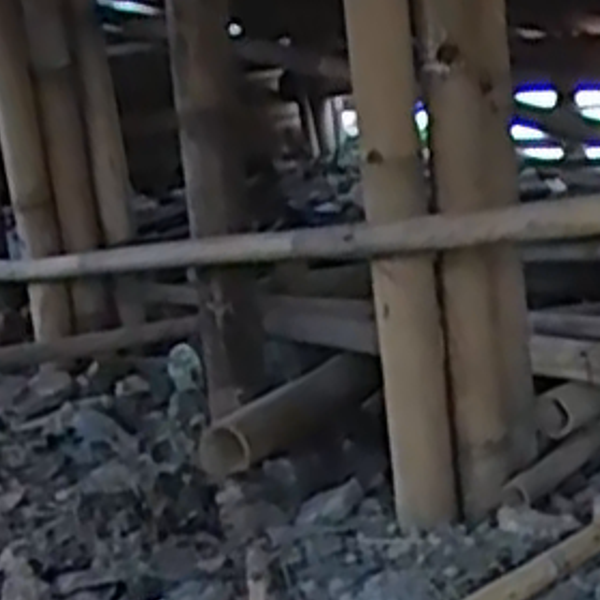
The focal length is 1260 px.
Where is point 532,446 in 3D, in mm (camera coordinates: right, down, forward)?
(324, 204, 1759)

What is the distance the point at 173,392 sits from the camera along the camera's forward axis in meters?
2.335

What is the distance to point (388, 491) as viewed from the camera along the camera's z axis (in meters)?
1.776

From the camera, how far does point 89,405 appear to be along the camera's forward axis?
7.486ft

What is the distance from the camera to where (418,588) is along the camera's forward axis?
1520mm

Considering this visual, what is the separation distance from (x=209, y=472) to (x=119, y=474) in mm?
132

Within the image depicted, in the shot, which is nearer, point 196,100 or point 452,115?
point 452,115

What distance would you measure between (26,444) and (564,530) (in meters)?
0.998

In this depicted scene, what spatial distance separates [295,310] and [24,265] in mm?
540

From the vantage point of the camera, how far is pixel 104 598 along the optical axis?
1.604m

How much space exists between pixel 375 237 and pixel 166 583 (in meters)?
0.503

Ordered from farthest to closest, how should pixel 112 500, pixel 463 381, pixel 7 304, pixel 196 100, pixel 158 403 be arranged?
pixel 7 304
pixel 158 403
pixel 196 100
pixel 112 500
pixel 463 381

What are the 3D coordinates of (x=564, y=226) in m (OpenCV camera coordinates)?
(0.269, -0.074, 1.267)

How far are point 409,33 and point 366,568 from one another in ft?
2.163

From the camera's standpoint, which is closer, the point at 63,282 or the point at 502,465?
the point at 502,465

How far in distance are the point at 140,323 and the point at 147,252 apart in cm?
32.7

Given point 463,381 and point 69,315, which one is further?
point 69,315

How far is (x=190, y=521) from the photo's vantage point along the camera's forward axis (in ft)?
5.746

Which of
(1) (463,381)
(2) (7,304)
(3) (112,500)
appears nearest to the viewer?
(1) (463,381)

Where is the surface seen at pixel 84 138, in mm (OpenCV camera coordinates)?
(-378, -285, 2246)

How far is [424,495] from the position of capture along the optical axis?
173.9 centimetres

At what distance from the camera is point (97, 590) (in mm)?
1629

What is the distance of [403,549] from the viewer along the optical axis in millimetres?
1642
